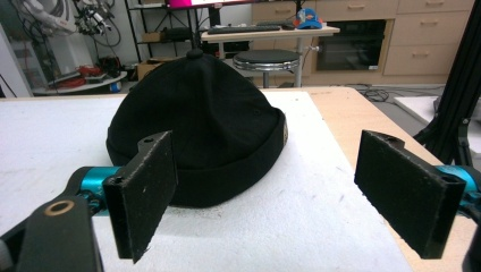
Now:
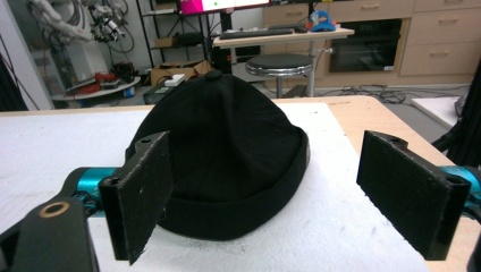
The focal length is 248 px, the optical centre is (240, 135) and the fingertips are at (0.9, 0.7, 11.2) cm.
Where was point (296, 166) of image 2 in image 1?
[273, 141]
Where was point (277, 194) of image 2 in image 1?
[253, 164]
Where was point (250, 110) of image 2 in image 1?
[231, 91]
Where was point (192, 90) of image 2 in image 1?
[173, 67]
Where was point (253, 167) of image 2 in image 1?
[230, 138]
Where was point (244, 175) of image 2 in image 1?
[221, 145]
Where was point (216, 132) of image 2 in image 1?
[196, 106]
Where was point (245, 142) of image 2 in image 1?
[225, 118]
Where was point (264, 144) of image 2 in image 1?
[243, 121]
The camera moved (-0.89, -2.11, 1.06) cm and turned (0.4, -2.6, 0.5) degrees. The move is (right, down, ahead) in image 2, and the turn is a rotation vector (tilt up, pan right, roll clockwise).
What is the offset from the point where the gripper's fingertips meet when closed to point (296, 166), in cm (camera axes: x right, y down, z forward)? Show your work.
In image 1: (273, 141)
Lens distortion: small
Without the rotation = (273, 141) rotated by (-0.4, 2.6, -0.5) degrees = (285, 142)
Shift in y = 142 − 166 = -24 px
Pixels from centre = 142 − 135 = 7 px
Depth = (focal length × move down − pixels from centre × move ahead) / shift = (248 × (-2.11) − 7 × 1.06) / (-24) = (-523.28 − 7.42) / (-24) = -530.7 / (-24) = 22.1 cm
Right of the camera = (x − centre x) × depth / focal length = (296 − 240) × 22.1 / 248 = 5.0 cm
Down from the camera = (y − centre y) × depth / focal length = (166 − 135) × 22.1 / 248 = 2.8 cm
Offset = (right, down, depth) − fingertips = (5.0, 2.8, 22.1) − (0.9, 0.7, 11.2) = (4.1, 2.1, 10.9) cm
Between the fingers? no
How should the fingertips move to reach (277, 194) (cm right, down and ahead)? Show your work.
In image 1: (253, 164)
Lens distortion: small
Without the rotation = (253, 164) rotated by (-0.4, 2.6, -0.5) degrees = (265, 166)
Shift in y = 166 − 194 = -28 px
Pixels from centre = 166 − 135 = 31 px
Depth = (focal length × move down − pixels from centre × move ahead) / shift = (248 × (-2.11) − 31 × 1.06) / (-28) = (-523.28 − 32.86) / (-28) = -556.14 / (-28) = 19.9 cm
Right of the camera = (x − centre x) × depth / focal length = (277 − 240) × 19.9 / 248 = 3.0 cm
Down from the camera = (y − centre y) × depth / focal length = (194 − 135) × 19.9 / 248 = 4.7 cm
Offset = (right, down, depth) − fingertips = (3.0, 4.7, 19.9) − (0.9, 0.7, 11.2) = (2.1, 4.0, 8.7) cm
Between the fingers? no
